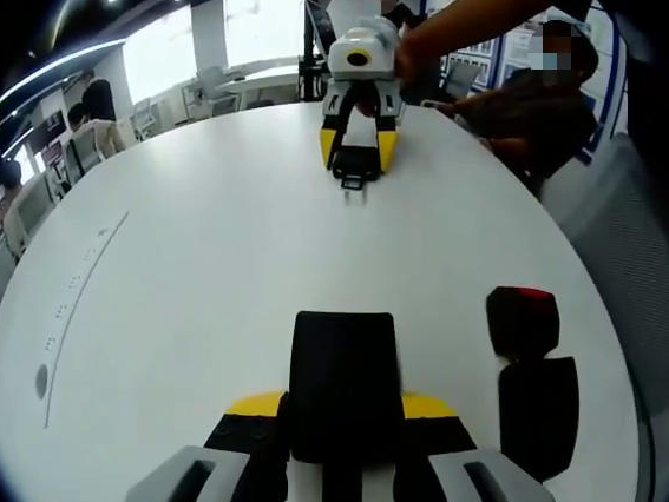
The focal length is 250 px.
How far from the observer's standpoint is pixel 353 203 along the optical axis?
0.766 ft

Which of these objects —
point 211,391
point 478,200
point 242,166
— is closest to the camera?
point 211,391

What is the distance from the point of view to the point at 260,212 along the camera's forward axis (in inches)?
8.94

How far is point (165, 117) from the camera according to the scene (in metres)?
3.120

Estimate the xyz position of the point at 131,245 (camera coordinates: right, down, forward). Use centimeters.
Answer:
(-22.2, -1.2, 20.8)

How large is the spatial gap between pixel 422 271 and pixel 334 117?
0.682 ft

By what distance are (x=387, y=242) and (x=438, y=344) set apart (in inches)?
3.56

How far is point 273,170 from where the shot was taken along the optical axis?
0.287 m

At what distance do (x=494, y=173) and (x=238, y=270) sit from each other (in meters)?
0.352

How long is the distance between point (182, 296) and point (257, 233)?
8.2 cm

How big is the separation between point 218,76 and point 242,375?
273.0cm

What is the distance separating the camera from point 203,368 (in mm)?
126

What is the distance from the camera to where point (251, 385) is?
12.0 centimetres

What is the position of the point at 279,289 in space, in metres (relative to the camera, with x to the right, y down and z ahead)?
(-0.038, 0.026, 0.167)

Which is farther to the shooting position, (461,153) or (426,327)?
(461,153)

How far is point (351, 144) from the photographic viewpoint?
33.8 cm

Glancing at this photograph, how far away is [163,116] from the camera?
3.057m

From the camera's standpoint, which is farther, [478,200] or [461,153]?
[461,153]

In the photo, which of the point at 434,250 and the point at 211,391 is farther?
the point at 434,250

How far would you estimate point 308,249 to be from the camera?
0.629ft

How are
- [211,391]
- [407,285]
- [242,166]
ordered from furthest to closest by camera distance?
[242,166] > [407,285] > [211,391]

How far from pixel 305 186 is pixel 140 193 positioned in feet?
0.866

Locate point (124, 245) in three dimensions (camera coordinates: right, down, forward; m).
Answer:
(-0.237, -0.013, 0.209)
